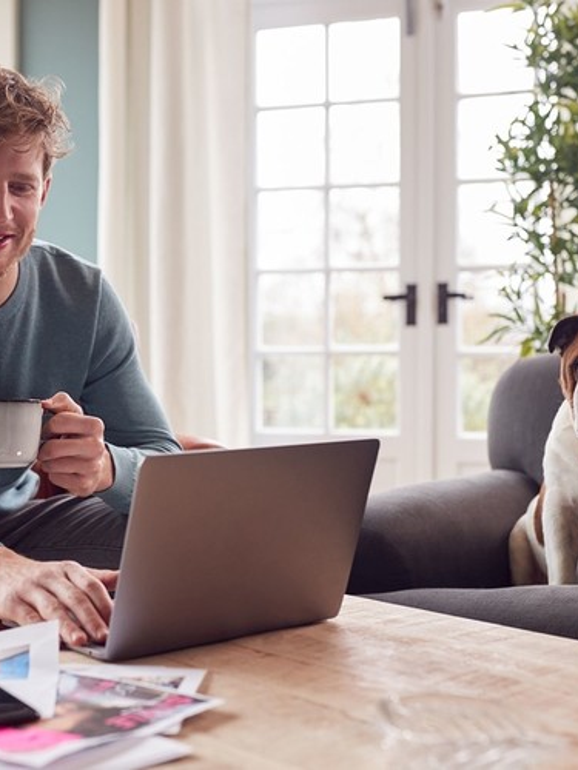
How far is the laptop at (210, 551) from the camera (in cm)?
125.9
